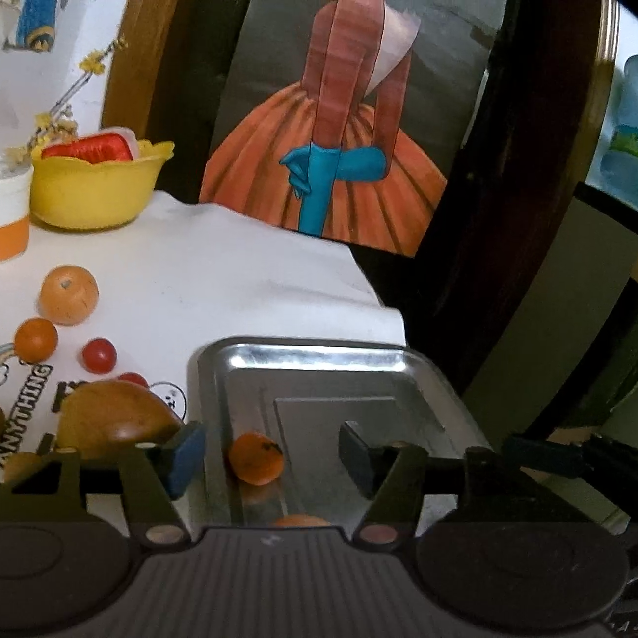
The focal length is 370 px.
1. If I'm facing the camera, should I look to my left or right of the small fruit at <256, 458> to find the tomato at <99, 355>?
right
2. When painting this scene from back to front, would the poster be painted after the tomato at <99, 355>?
no
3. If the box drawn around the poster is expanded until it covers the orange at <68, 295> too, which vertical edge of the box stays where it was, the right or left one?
right
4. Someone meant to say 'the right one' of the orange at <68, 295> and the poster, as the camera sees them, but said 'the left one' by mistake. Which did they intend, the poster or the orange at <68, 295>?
the poster
